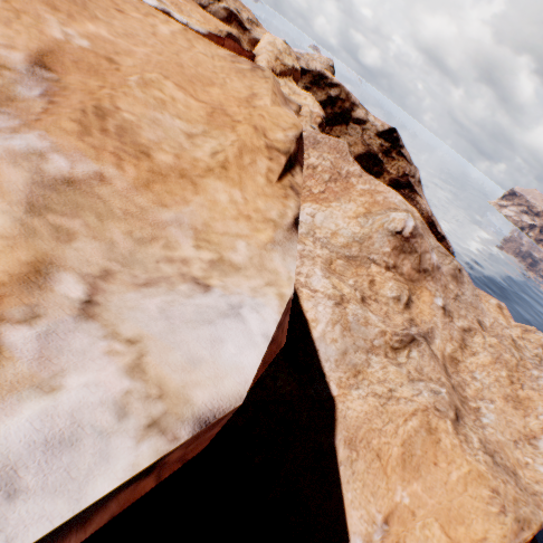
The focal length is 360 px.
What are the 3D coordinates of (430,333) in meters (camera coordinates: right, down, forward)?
(8.67, 3.42, 19.23)

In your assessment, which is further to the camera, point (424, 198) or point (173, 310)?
point (424, 198)

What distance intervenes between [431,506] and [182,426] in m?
13.1

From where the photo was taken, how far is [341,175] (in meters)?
25.9

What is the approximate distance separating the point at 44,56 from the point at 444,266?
23385 mm

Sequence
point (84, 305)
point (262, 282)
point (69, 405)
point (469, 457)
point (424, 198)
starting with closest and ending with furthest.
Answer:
point (69, 405), point (84, 305), point (262, 282), point (469, 457), point (424, 198)

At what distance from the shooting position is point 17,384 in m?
2.43

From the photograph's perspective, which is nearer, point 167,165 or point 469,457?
point 167,165

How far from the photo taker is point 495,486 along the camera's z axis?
12649 millimetres

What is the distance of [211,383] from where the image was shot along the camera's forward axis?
3.12 metres

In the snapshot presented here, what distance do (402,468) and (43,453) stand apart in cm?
1356

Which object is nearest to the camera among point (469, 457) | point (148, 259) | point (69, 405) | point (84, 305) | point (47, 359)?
point (69, 405)

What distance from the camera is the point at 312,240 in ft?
71.7

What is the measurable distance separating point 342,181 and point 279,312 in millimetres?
22943

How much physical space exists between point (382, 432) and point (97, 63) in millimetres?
13916

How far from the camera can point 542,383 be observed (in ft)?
61.3

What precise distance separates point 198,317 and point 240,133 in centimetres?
411

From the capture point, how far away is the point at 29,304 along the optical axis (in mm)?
2938

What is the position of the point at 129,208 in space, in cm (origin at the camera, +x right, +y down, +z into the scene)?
(-172, -75, 438)

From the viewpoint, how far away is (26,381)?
247 cm

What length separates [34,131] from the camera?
13.9 feet

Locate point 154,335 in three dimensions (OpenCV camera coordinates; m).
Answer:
(-1.06, 0.59, 3.22)
